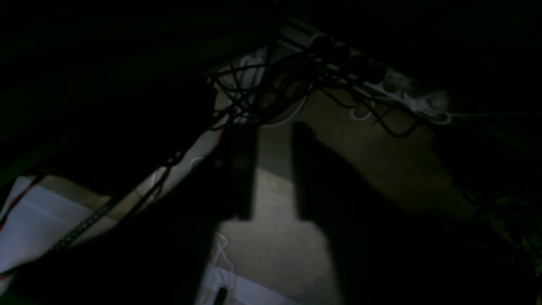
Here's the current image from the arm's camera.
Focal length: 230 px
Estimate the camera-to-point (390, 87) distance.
Roughly 517 mm
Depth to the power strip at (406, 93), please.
Roughly 499 mm
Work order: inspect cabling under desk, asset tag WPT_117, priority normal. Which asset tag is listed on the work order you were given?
WPT_117
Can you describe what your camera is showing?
It is a very dark view past blurry gripper fingers toward a grayish surface, with a pale power strip and a tangle of dark cables near the top.
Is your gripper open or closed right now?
It looks open
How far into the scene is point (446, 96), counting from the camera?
Roughly 482 mm
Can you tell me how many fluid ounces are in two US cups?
Two US cups equal 16 US fluid ounces.
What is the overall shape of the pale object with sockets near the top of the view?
Long and narrow
